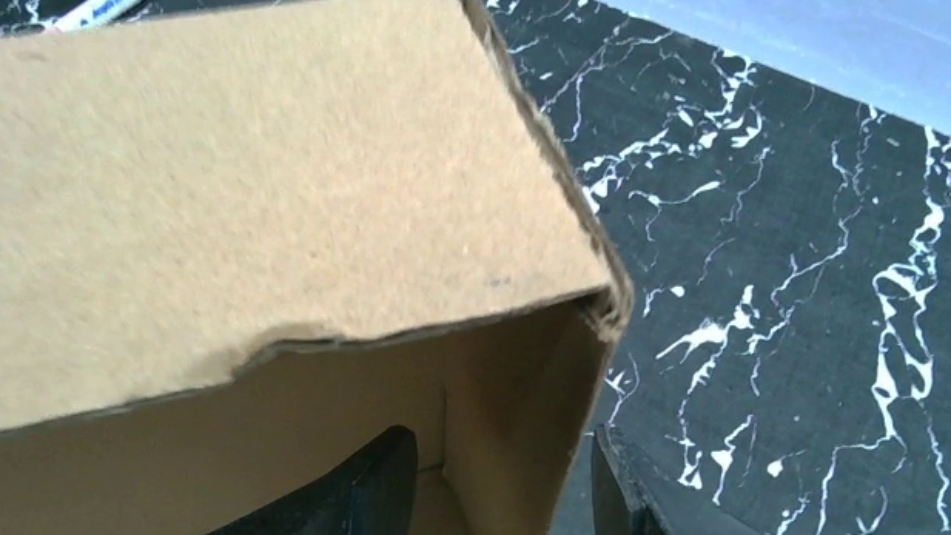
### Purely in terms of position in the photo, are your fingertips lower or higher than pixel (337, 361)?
lower

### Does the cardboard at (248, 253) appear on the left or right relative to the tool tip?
left

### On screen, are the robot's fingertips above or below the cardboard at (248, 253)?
below

